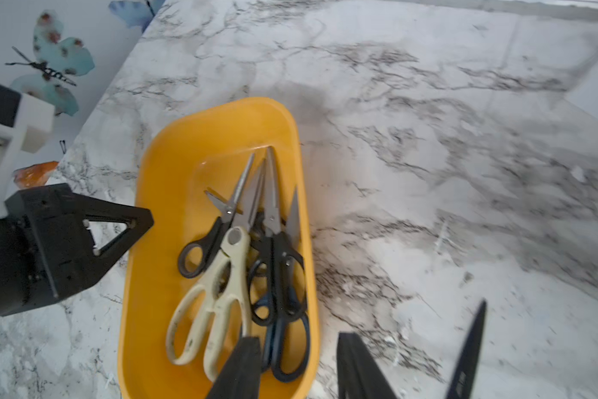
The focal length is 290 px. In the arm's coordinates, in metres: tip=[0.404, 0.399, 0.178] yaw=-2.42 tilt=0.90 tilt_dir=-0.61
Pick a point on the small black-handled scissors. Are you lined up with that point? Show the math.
Small black-handled scissors: pixel (209, 242)
Going straight down, the gripper lands at: (347, 336)
Offset right in the image: about -0.125 m
Offset up in the image: about 0.077 m
Image right, in the arm's axes = (cos(yaw), sin(yaw)) = (cos(-2.42), sin(-2.42)) = (-0.751, -0.661)
Image up, in the arm's axes = (-sin(yaw), cos(yaw)) = (0.661, -0.751)
Move = offset right * image right + offset up * image up = -0.125 * (-0.751, -0.661) + 0.077 * (0.661, -0.751) = (0.145, 0.025) m
New position = tip + move = (0.404, 0.399) + (0.145, 0.025) = (0.549, 0.424) m
Length of the move = sqrt(0.145^2 + 0.025^2) = 0.147 m
Lined up (within 0.02 m)? 0.147 >= 0.02, so no
